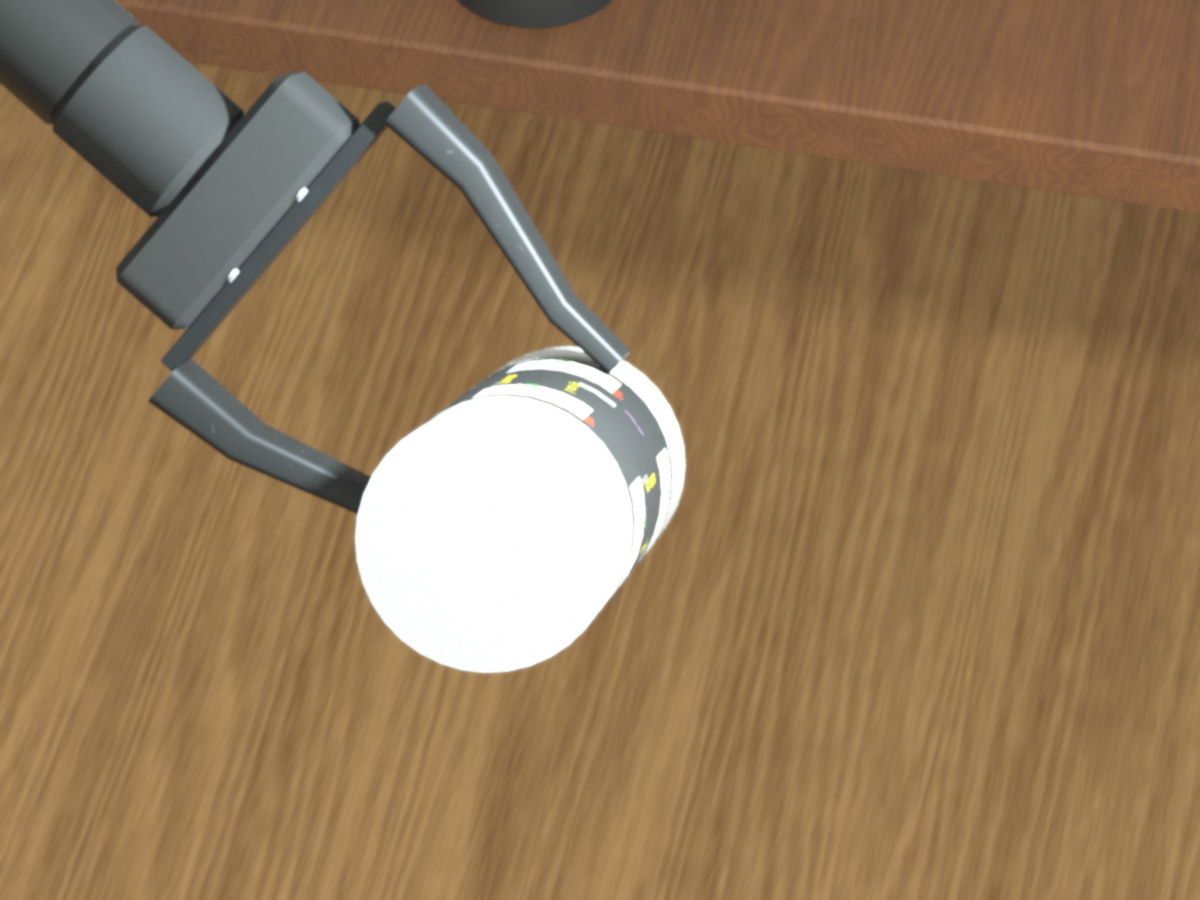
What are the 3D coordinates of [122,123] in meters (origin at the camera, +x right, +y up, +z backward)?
(-0.150, 0.102, -1.590)

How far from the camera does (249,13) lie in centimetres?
209.4

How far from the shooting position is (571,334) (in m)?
1.591

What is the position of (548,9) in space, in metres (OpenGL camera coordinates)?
(-0.021, 0.180, -2.075)

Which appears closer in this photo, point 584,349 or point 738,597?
point 584,349

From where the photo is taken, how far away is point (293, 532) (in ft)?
9.959

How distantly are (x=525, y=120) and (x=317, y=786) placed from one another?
574 mm

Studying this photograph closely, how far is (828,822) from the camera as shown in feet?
9.451

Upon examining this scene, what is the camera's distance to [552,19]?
207.9 centimetres

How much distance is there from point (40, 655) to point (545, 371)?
4.736 feet

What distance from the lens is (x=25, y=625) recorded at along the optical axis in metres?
2.983

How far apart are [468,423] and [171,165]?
183 millimetres

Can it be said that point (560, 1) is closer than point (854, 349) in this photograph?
Yes

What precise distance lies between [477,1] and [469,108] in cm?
121.5

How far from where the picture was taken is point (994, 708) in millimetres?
2940

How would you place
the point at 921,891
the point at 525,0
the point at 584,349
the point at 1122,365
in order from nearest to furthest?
the point at 584,349
the point at 525,0
the point at 921,891
the point at 1122,365

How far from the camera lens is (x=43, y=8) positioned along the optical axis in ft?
5.219
